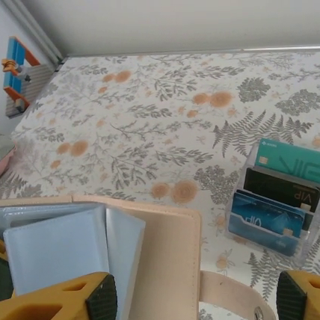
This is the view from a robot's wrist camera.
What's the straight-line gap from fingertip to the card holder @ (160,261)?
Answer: About 0.116 m from the card holder @ (160,261).
